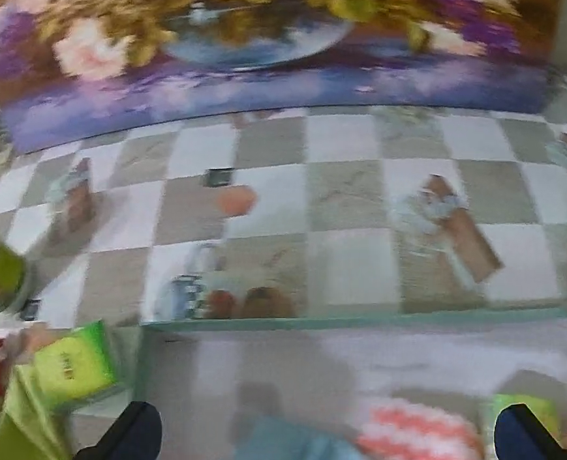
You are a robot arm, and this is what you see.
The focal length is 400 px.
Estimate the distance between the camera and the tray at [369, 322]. 224 mm
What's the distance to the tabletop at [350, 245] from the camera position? 278 mm
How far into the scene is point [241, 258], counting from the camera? 285 mm
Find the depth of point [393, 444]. 188 mm
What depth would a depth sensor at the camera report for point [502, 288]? 244 mm
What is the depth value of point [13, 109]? 368 mm
